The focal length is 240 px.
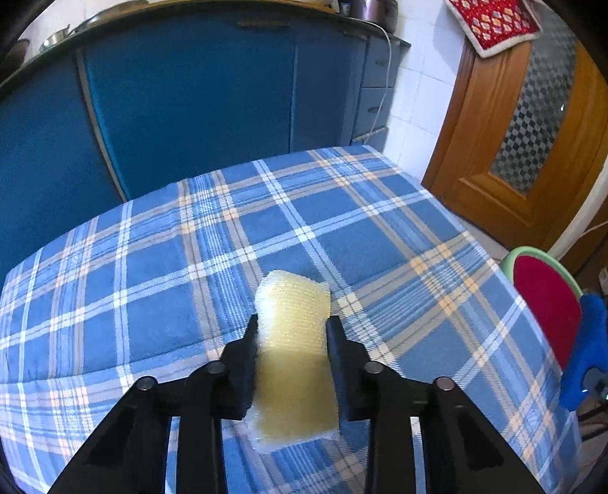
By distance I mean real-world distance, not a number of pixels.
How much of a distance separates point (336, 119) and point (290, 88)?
28.7cm

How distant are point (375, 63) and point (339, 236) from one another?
3.074 ft

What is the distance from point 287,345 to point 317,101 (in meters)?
0.727

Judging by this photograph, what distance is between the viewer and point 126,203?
203 mm

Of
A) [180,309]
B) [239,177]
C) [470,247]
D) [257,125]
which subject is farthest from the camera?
[257,125]

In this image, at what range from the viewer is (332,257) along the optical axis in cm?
17.2

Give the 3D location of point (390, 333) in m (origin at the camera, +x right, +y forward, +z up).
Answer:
(0.054, 0.135, -0.053)

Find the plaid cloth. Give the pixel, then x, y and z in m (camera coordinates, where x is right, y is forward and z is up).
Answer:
(147, 266), at (-0.121, 0.156, -0.014)

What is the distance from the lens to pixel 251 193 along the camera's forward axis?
0.215 m

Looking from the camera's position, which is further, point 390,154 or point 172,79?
point 390,154

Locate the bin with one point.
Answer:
[542,301]

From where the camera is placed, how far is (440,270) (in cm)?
16.9

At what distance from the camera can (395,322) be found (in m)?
0.140

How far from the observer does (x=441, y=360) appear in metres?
0.122

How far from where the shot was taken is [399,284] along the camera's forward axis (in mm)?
159

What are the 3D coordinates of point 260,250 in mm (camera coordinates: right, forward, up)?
(-32, 172, -3)

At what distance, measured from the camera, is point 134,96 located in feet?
0.843

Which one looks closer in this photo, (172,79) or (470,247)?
(470,247)

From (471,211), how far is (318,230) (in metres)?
1.242
